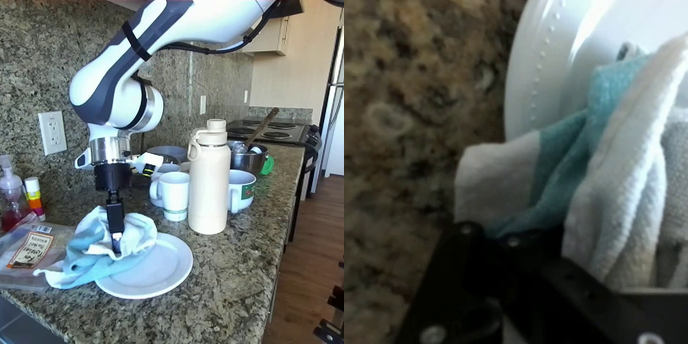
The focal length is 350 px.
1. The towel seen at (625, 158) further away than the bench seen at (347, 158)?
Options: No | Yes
No
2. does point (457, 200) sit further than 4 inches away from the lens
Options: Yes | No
Yes
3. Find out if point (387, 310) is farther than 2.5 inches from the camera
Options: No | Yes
Yes
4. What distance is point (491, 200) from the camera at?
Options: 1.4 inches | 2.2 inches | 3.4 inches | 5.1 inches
5.1 inches
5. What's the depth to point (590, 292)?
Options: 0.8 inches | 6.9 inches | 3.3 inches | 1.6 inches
3.3 inches
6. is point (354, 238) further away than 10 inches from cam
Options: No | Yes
No
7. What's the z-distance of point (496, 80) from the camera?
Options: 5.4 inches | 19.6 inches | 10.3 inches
5.4 inches
